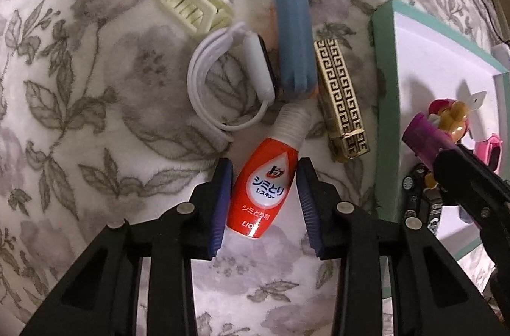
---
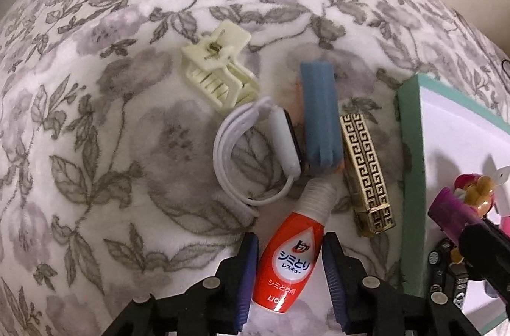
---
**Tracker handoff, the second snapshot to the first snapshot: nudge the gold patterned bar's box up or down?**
up

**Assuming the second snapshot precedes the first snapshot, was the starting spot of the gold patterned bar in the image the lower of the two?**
yes

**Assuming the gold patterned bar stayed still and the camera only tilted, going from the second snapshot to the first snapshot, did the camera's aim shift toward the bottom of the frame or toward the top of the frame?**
toward the bottom of the frame

